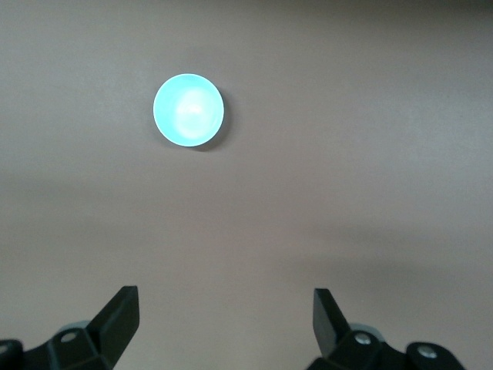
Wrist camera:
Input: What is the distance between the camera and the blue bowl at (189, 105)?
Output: about 53.5 centimetres
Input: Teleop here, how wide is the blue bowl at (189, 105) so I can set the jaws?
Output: about 12.0 centimetres
